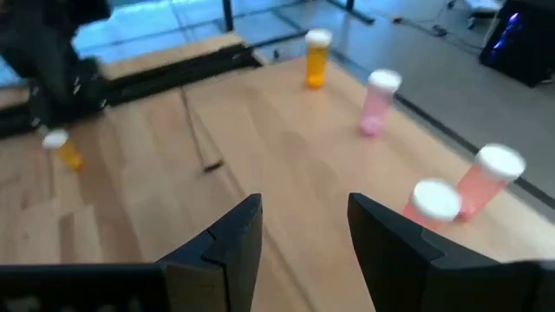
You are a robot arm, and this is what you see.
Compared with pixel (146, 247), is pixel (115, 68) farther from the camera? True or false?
True.
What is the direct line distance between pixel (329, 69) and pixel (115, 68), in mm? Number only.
528
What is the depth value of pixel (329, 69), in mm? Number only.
368
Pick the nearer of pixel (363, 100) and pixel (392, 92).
pixel (392, 92)
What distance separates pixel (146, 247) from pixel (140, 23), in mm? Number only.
3063
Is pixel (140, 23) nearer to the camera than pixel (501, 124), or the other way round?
pixel (501, 124)
